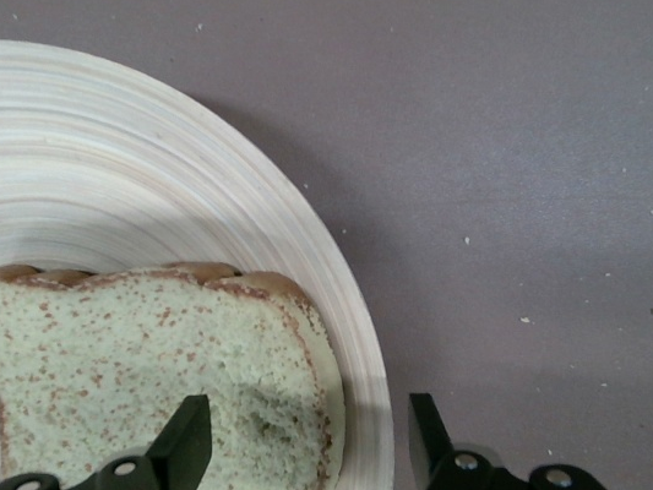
**Question:** Give me the range from the camera to the bread at 130,349. I need it in inches.
**Answer:** Approximately 7.2 inches.

**Question:** What distance separates point 382,101 from the camera, in inches?
**Answer:** Approximately 8.1 inches.

**Question:** Depth reading at the plate at 130,153, in inches?
**Answer:** Approximately 7.4 inches.

**Question:** Tell me the distance from the viewpoint to point 228,110. I need it in inches.
**Answer:** Approximately 8.4 inches.

